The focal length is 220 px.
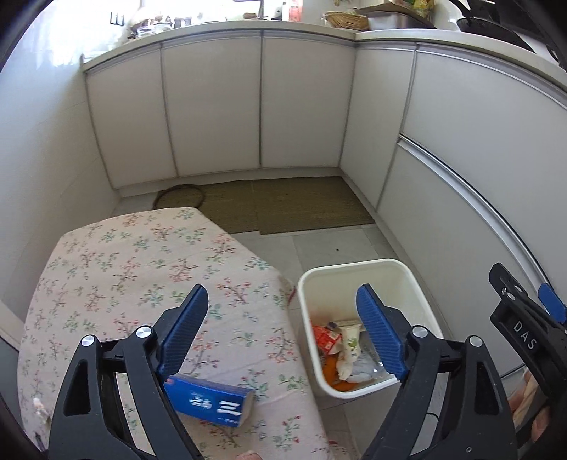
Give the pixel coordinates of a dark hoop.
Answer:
(181, 195)

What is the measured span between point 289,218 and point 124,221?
617mm

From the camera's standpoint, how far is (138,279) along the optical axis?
332 millimetres

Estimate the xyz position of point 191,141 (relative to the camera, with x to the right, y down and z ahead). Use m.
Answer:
(-0.409, -0.401, 0.852)

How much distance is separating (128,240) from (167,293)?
175 mm

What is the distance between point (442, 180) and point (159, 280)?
2.253 ft

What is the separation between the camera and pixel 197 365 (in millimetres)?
243

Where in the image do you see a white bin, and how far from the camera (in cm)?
(369, 276), 39.5 cm

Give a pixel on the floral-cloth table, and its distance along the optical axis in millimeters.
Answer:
(117, 269), 335 millimeters

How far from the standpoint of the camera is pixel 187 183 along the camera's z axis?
1.015 m

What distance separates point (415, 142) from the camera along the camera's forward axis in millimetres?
528

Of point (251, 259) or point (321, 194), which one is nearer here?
point (251, 259)

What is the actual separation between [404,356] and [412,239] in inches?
26.12

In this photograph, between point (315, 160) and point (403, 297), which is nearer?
point (403, 297)

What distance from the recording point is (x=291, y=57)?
68.0 cm

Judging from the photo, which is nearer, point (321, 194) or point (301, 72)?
point (301, 72)

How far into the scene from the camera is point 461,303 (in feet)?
1.317

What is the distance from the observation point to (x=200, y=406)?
16.3cm

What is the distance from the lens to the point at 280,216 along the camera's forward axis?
35.48 inches

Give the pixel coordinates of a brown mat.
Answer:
(301, 205)

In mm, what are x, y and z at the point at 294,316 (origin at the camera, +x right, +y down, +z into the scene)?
(20, 151, 371)
